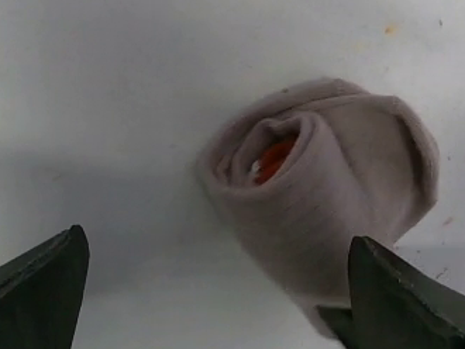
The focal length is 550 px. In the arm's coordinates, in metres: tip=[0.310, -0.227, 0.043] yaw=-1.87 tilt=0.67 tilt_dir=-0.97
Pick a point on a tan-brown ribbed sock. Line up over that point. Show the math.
Tan-brown ribbed sock: at (358, 173)
Where the gripper would land: (173, 199)
Error right in the picture ≈ 0.056 m
Error up in the picture ≈ 0.008 m
Picture right, in the arm's axes = (cos(yaw), sin(yaw)) = (cos(-1.87), sin(-1.87)) = (-0.295, -0.956)
Picture up, in the arm's axes = (-sin(yaw), cos(yaw)) = (0.956, -0.295)
Move = error right × picture right + error up × picture up = 0.056 × (-0.295, -0.956) + 0.008 × (0.956, -0.295) = (-0.009, -0.056) m
New position = tip + move = (0.310, -0.227) + (-0.009, -0.056) = (0.301, -0.283) m
Distance to move = √((-0.009)² + (-0.056)²) = 0.057 m
Lined up before moving (within 0.02 m)? 0.057 ≥ 0.02, so no
